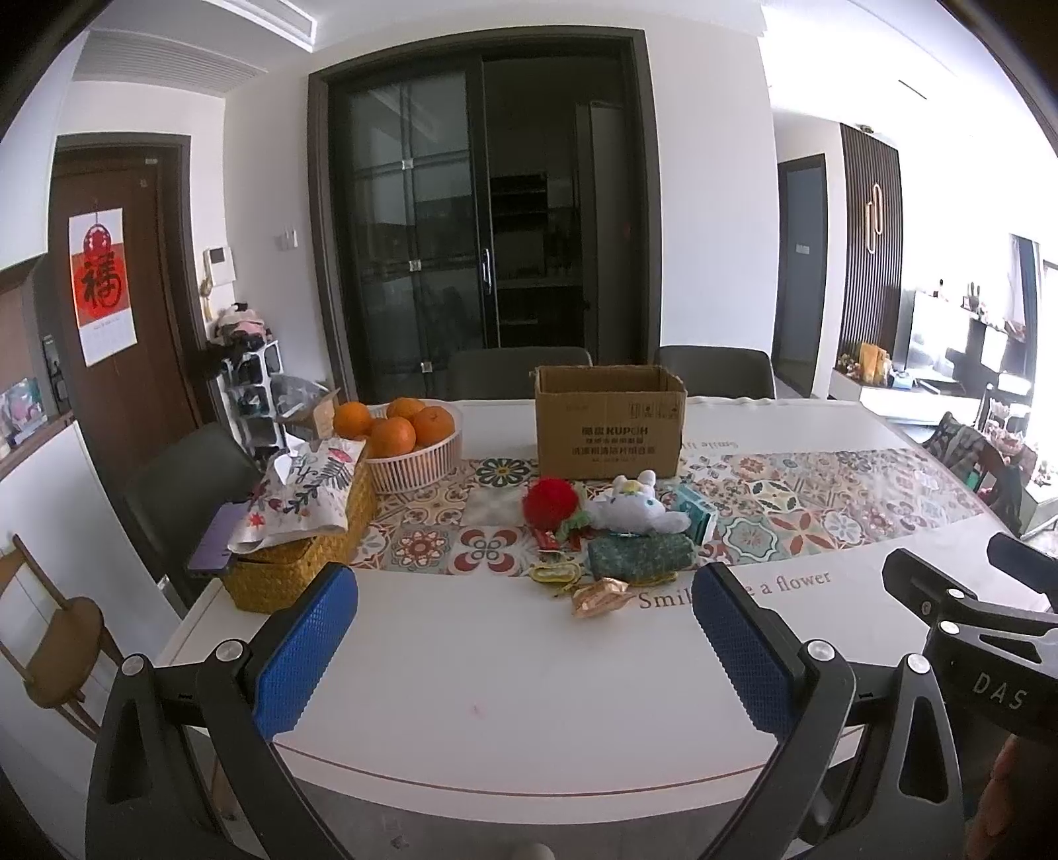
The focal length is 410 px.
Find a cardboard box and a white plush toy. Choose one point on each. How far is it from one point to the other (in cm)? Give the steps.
Cardboard box: at (604, 422), depth ≈ 60.8 cm
White plush toy: at (629, 509), depth ≈ 50.5 cm
Offset in the image plane ≈ 11.8 cm
Depth offset = 60.8 - 50.5 = 10.3 cm
Total distance = √(offset in the image plane² + depth offset²) = √(11.8² + 10.3²) = 15.7 cm
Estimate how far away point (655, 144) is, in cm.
129.6
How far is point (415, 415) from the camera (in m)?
0.666
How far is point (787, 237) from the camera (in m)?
2.984
